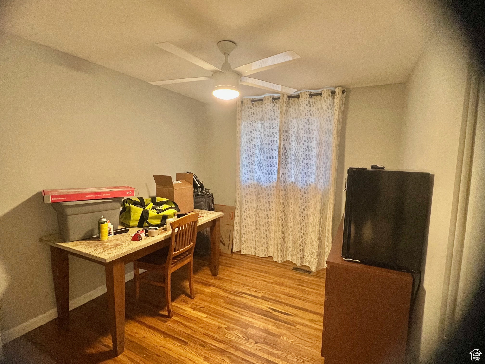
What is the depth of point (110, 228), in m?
1.886
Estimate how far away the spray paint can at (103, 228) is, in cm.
179.7
